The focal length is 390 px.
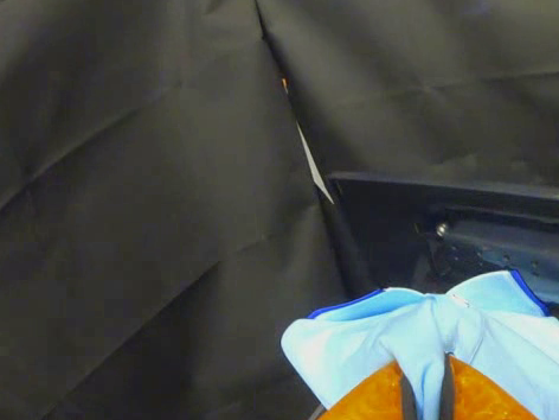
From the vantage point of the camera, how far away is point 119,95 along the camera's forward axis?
0.606m

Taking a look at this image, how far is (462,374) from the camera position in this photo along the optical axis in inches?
4.15

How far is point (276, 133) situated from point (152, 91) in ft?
0.836

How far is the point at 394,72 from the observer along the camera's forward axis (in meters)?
0.644

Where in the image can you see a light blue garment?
[438, 338]

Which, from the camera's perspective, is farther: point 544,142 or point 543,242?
point 544,142

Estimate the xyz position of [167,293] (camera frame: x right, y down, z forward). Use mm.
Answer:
(-224, 172, 705)

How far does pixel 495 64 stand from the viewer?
55.4 cm

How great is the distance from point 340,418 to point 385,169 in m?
0.703

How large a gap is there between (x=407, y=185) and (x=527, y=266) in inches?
4.10

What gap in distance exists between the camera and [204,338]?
2.486ft

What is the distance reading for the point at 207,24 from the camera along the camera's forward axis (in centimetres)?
63.7

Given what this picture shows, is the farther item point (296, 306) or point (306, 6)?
point (296, 306)

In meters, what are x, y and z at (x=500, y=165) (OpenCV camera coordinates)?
(0.409, -0.100, 0.639)

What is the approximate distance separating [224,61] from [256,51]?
0.065 meters

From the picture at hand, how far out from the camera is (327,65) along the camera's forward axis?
0.678 meters

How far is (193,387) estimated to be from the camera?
0.765 m

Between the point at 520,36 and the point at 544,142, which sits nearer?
the point at 520,36
